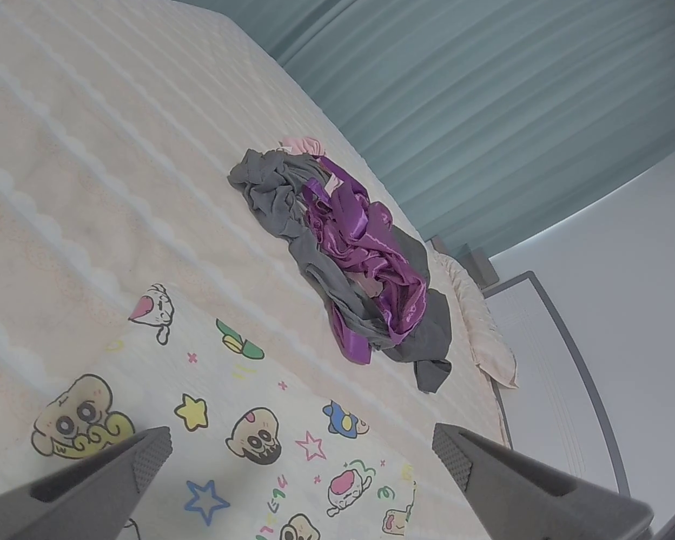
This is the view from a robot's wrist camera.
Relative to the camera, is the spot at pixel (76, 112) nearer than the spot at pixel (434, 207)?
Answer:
yes
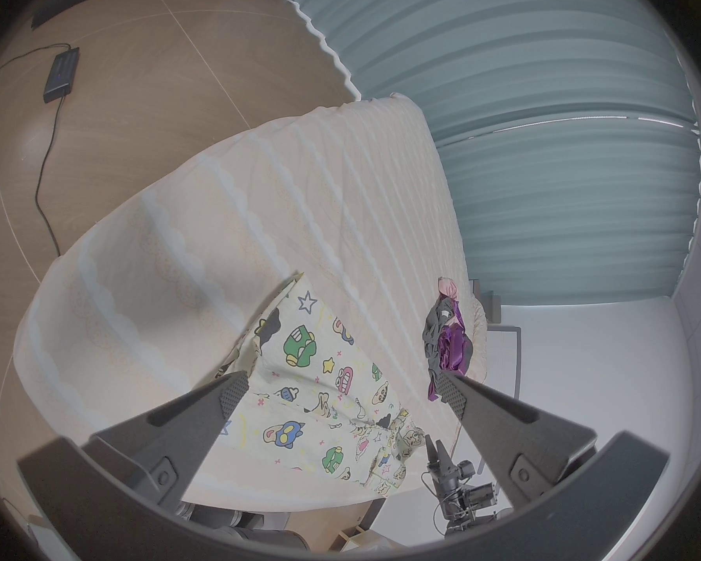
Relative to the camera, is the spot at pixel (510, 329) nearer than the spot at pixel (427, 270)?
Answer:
no
